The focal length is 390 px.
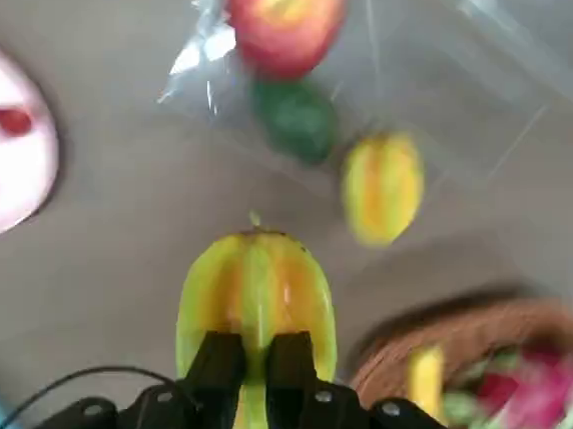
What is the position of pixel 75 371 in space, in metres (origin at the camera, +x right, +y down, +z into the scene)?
(-0.275, 0.205, 0.491)

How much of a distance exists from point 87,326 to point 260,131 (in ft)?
1.05

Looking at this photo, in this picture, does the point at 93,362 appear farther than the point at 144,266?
Yes

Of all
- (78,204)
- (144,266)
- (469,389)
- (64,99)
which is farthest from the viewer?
(469,389)

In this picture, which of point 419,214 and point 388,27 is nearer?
point 388,27

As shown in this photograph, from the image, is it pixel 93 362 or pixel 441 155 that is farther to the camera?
pixel 93 362

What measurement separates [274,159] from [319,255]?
5.06 inches

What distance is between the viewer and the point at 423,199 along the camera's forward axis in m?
0.45

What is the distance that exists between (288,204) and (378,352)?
0.21 metres

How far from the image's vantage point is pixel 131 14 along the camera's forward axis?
353 mm

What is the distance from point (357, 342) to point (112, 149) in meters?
0.38

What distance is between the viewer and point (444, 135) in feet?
1.40

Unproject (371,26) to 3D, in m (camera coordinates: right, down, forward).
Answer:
(0.081, -0.181, 0.378)

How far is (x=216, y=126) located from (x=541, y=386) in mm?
484

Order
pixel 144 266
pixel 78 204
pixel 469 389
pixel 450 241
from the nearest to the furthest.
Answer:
pixel 78 204 < pixel 144 266 < pixel 450 241 < pixel 469 389

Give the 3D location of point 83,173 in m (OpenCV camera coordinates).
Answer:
(-0.211, -0.043, 0.400)

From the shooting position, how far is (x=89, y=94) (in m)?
0.37

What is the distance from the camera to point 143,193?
415mm

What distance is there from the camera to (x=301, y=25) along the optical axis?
0.22 meters

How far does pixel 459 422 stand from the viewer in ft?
1.71

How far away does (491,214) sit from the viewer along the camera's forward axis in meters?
0.47

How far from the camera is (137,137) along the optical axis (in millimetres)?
393

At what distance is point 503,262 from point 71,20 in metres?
0.55
